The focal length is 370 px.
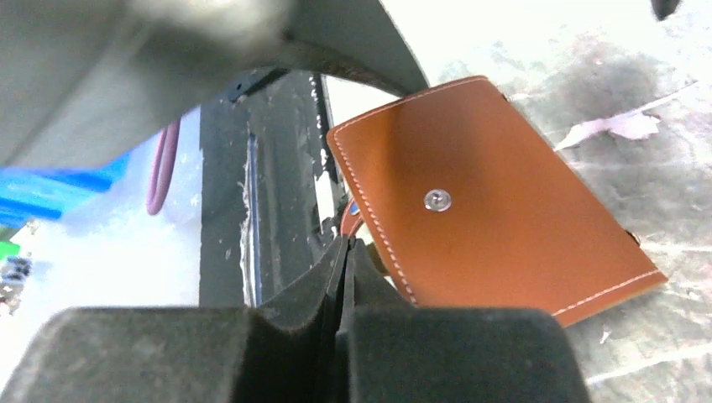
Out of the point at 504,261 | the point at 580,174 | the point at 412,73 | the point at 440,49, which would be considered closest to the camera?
the point at 504,261

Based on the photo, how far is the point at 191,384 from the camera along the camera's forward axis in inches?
1.14

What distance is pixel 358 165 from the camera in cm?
14.0

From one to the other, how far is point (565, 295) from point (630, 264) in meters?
0.022

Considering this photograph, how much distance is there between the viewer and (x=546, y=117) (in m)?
0.154

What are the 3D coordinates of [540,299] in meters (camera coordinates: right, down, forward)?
(0.052, 0.029, 0.107)

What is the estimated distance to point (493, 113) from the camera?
5.69 inches

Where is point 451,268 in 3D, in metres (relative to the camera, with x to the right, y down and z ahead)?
(0.028, 0.022, 0.115)

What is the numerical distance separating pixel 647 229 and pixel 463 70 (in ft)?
0.358

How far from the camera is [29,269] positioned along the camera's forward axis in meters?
0.487

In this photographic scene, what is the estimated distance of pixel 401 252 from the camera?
12.0 centimetres

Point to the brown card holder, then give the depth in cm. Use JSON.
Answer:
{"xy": [496, 227], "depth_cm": 11.9}

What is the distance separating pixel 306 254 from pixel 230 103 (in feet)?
0.547

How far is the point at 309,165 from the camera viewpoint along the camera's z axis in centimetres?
22.9

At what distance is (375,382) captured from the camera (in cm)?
2.9

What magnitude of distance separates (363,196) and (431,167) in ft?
0.089

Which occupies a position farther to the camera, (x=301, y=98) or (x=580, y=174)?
(x=301, y=98)

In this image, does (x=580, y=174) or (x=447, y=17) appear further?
(x=447, y=17)
